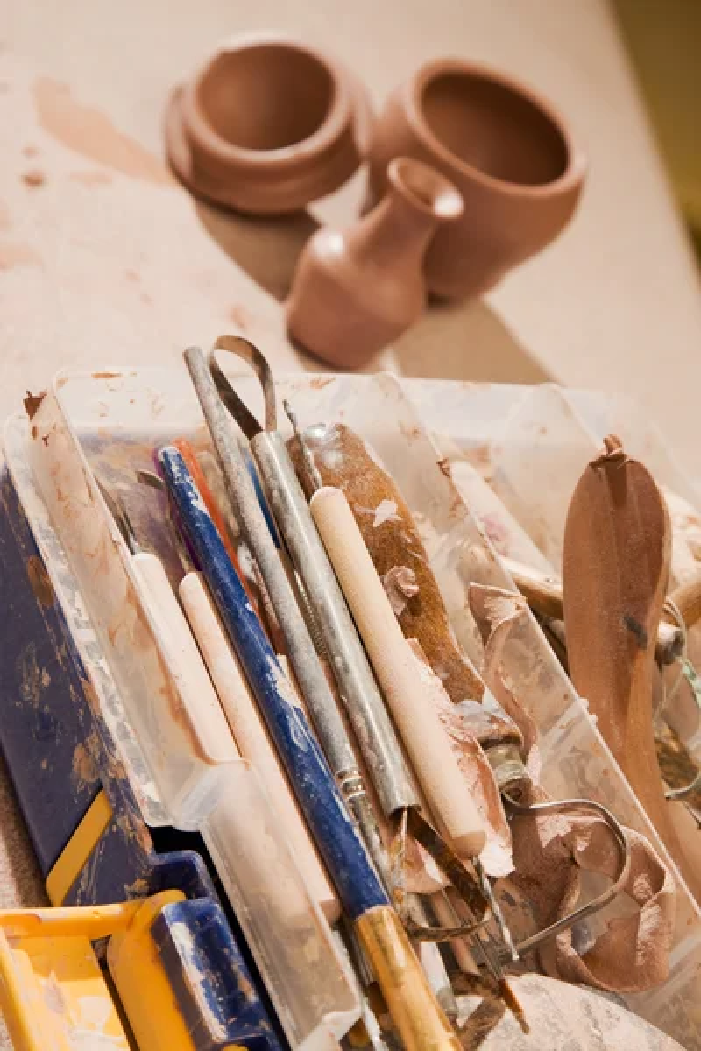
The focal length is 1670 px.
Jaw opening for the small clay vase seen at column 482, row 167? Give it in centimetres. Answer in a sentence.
A gripper closing on the small clay vase seen at column 482, row 167 needs an opening of about 8.6 centimetres.

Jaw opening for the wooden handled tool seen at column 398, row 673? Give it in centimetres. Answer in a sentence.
A gripper closing on the wooden handled tool seen at column 398, row 673 needs an opening of about 0.9 centimetres.

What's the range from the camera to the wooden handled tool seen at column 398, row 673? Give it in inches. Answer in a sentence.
The camera sees the wooden handled tool seen at column 398, row 673 at a depth of 15.9 inches.

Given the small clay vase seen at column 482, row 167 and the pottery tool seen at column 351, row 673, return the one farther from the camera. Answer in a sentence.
From the camera's viewpoint, the farther of the small clay vase seen at column 482, row 167 and the pottery tool seen at column 351, row 673 is the small clay vase.

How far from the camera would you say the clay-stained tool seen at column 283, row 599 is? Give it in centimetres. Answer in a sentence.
From the lens, the clay-stained tool seen at column 283, row 599 is about 40.8 centimetres away.

